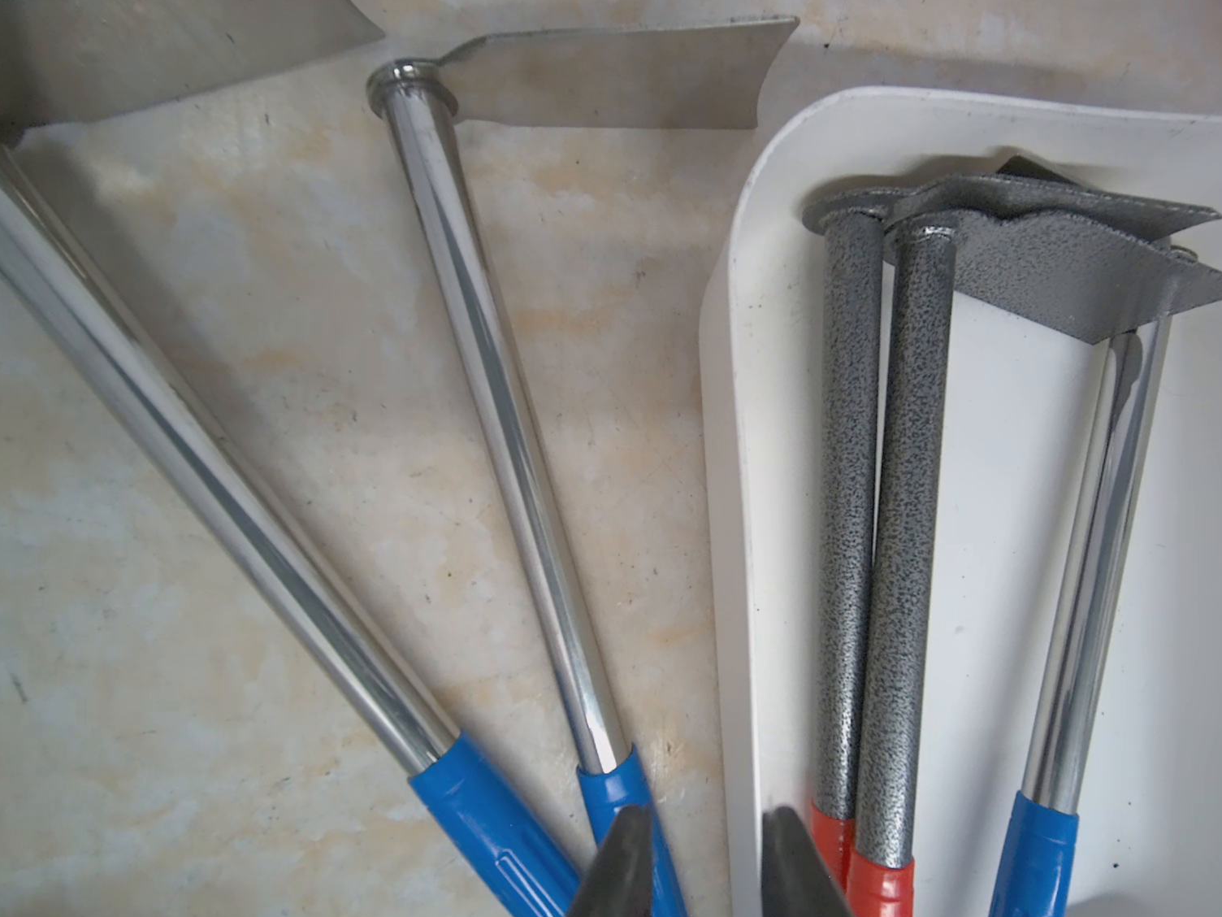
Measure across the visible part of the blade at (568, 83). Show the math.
Real size ≈ 11.0 cm
Endpoints: (450, 90), (766, 72)
Size in the image = √((766 - 450)² + (90 - 72)²) = 317 px
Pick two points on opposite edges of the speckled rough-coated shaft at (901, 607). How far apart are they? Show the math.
Real size ≈ 23.3 cm
Endpoints: (887, 867), (923, 216)
Size in the image = √((923 - 887)² + (867 - 216)²) = 652 px
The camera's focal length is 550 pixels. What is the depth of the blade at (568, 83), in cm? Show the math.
Distance = focal length · real size / size in the image = 550 · 11.0 / 317 = 19.1 cm
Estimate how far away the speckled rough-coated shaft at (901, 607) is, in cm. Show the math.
Distance = focal length · real size / size in the image = 550 · 23.3 / 652 = 19.7 cm
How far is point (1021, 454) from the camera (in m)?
0.26
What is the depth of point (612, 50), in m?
0.18
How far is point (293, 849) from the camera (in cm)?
21.1
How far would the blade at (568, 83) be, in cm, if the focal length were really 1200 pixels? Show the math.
Distance = focal length · real size / size in the image = 1200 · 11.0 / 317 = 41.6 cm
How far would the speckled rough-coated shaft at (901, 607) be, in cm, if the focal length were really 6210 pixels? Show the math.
Distance = focal length · real size / size in the image = 6210 · 23.3 / 652 = 221.9 cm
